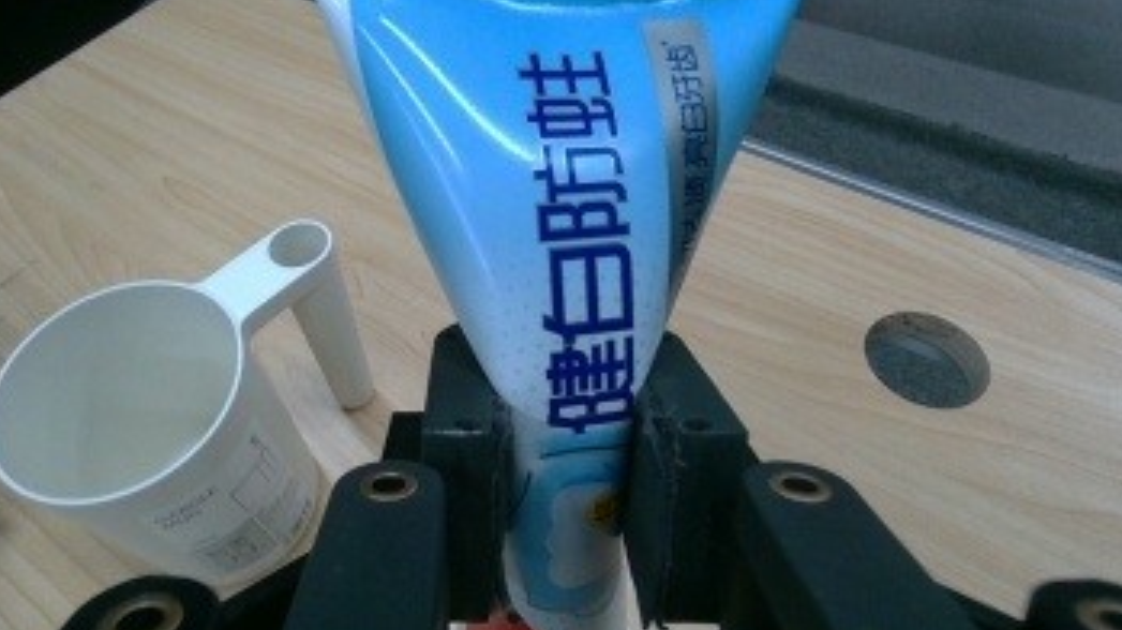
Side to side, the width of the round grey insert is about 5cm.
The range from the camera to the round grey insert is 30cm.
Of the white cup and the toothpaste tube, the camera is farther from the white cup.
